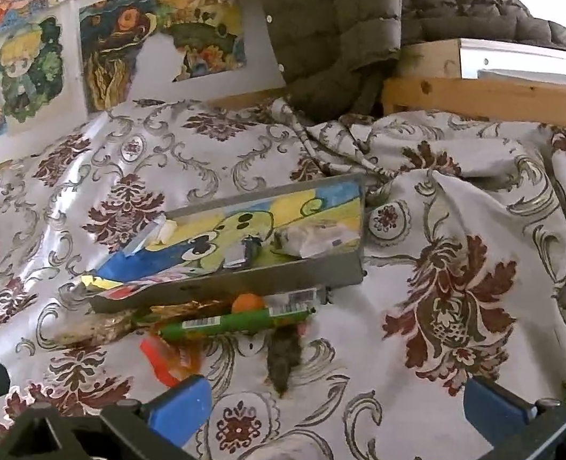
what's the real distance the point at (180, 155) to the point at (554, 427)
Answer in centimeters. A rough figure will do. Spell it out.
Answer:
Eighty centimetres
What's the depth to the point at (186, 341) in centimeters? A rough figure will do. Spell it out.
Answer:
Thirty-five centimetres
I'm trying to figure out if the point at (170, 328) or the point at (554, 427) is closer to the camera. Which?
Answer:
The point at (554, 427)
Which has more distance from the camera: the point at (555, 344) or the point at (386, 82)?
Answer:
The point at (386, 82)
